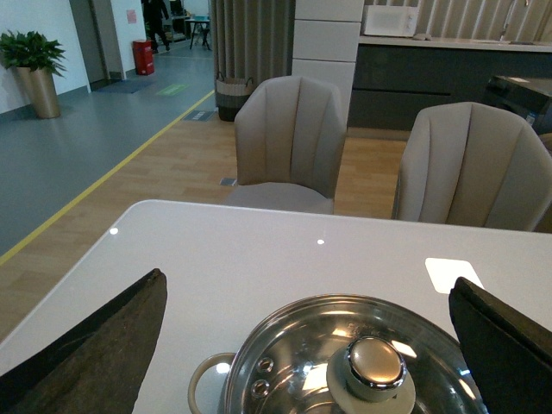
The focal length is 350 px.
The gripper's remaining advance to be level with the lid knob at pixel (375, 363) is 9 centimetres.
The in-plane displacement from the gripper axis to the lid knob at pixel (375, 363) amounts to 7 centimetres to the right and 16 centimetres down.
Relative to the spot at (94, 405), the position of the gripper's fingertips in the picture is higher.
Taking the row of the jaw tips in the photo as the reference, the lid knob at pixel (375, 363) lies below it.
